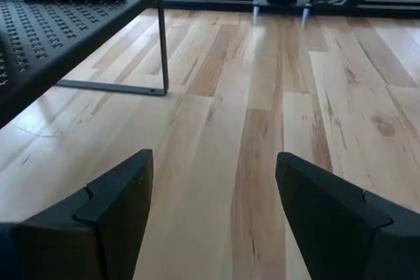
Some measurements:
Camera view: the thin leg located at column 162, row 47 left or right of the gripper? left
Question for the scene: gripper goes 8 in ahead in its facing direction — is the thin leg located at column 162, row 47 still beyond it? Yes.
